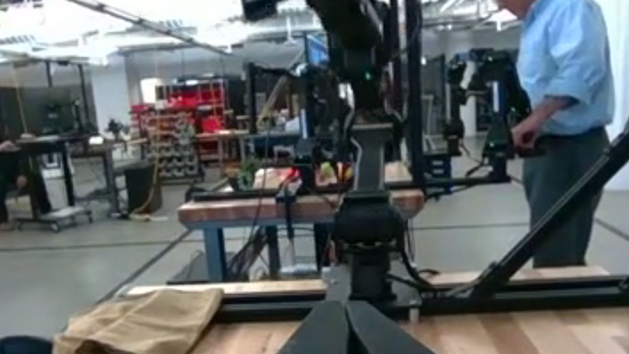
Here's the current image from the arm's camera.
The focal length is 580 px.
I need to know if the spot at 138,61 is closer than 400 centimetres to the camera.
No.

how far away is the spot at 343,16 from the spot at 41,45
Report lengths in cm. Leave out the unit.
544

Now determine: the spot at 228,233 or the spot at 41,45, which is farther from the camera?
spot at 41,45

